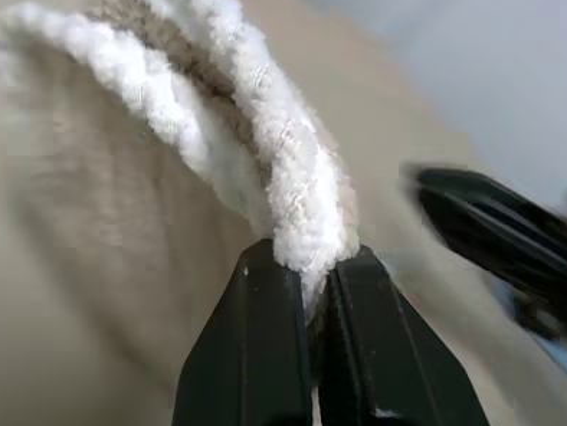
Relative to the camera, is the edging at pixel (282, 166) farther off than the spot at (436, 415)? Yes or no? yes
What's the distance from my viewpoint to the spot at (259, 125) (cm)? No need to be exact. I'd estimate 9 cm.
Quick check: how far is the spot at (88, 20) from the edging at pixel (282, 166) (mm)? My estimate is 61 mm.
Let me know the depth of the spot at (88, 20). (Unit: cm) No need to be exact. Looks like 11 cm.
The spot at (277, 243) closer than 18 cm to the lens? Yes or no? yes
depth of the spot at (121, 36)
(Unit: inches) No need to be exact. It's roughly 4 in from the lens.
